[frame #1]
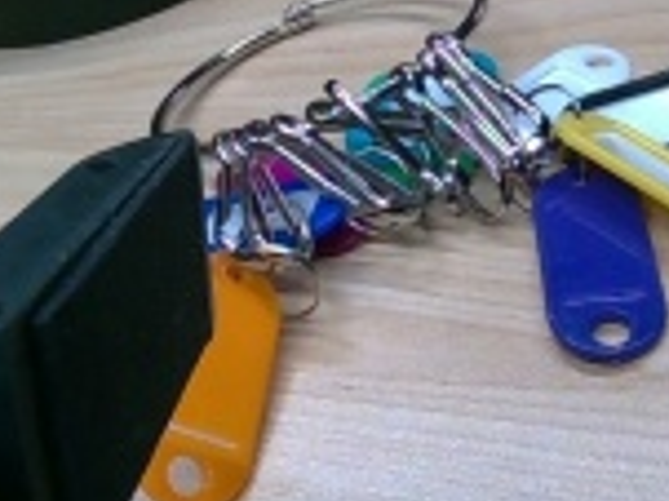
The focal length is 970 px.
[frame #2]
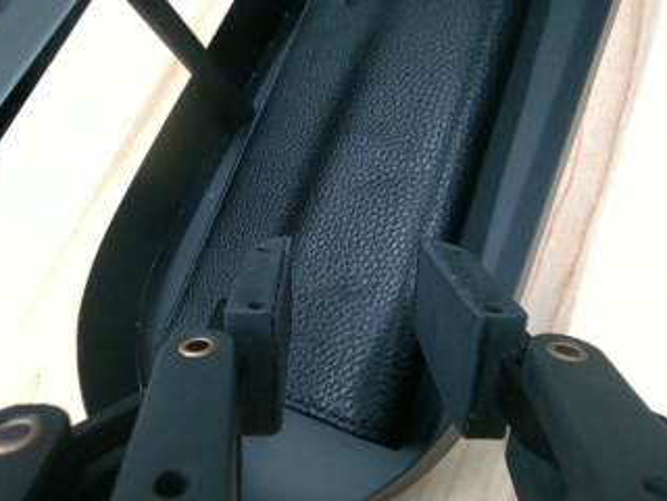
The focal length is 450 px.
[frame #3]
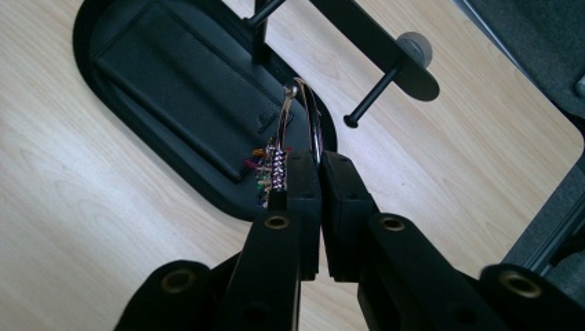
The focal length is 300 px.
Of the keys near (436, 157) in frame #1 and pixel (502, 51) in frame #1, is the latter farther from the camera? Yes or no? Yes
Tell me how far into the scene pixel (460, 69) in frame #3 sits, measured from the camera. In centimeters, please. 36.6
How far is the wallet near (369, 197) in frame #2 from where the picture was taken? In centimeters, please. 15.1
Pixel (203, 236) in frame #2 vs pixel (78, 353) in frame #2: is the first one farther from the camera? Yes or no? Yes
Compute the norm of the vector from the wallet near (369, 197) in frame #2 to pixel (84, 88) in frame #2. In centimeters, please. 25.6
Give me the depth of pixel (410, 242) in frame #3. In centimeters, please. 6.6
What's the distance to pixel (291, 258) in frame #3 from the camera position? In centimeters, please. 6.2
